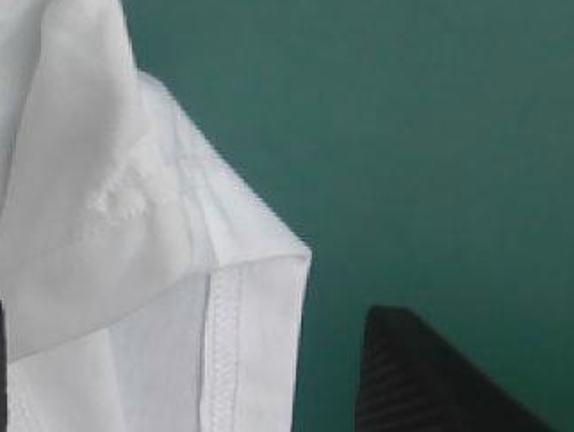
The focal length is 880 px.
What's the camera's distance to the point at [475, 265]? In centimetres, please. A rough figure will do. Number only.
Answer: 24
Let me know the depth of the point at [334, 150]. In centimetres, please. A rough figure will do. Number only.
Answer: 21
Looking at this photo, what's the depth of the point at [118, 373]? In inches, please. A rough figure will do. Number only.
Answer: 8
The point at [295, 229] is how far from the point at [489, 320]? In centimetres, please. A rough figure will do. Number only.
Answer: 6
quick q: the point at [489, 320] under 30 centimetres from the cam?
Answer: yes
